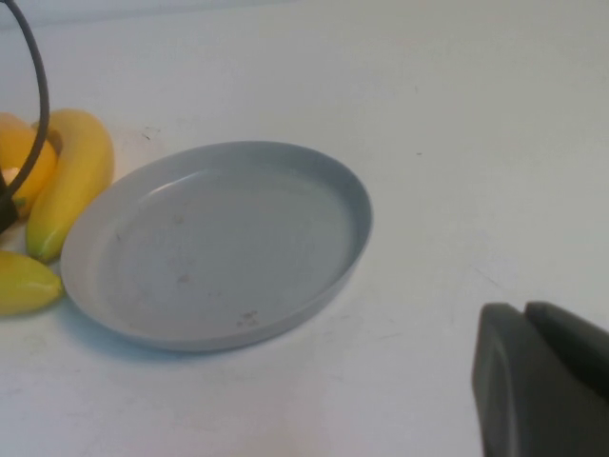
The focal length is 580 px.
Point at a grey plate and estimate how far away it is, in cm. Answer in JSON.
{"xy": [220, 248], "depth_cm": 36.2}
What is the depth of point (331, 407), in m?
0.268
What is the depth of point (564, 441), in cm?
6.8
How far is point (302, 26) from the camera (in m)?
0.652
